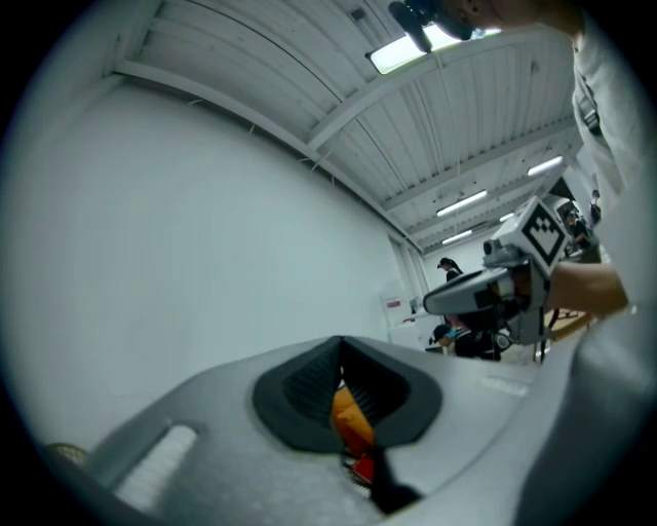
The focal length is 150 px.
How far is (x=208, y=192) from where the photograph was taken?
832 millimetres

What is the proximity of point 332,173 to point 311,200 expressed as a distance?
0.634m

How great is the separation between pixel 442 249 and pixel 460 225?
135.2cm

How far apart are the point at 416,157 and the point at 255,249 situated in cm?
276.7

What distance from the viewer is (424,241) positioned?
566.2cm

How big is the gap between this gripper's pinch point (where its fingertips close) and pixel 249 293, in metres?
0.938

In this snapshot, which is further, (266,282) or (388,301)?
(388,301)

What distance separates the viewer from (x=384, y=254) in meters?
2.971

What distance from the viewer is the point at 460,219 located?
4.273 metres

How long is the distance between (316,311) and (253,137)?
1873 millimetres

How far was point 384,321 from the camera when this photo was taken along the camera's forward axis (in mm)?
2114

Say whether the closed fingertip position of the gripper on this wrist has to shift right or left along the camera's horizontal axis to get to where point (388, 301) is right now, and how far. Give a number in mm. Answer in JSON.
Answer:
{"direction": "right", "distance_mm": 754}

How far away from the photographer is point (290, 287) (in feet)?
3.701

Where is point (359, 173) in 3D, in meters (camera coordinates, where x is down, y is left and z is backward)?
(-1.471, -0.455, -2.348)

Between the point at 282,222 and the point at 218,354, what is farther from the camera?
the point at 282,222

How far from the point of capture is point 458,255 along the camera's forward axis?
17.970ft

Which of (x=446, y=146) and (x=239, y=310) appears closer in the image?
(x=239, y=310)

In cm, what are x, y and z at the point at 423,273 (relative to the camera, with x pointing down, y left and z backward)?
(49.0, -366.8, -572.0)

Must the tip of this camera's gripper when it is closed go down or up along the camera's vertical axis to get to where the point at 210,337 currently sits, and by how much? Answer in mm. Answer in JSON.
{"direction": "down", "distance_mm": 336}

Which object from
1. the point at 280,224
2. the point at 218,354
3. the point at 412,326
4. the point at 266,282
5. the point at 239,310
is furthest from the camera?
the point at 412,326

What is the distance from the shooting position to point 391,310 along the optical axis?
1.962 metres

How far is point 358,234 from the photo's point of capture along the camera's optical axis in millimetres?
2363

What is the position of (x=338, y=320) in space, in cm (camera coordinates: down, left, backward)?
(54.8, -5.5, -140.0)

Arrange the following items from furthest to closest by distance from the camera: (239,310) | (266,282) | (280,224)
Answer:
(280,224)
(266,282)
(239,310)

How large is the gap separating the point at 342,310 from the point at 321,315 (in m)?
0.292

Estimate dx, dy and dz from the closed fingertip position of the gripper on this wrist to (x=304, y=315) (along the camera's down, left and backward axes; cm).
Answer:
(36.1, 22.1, -102.4)

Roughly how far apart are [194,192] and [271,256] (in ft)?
2.250
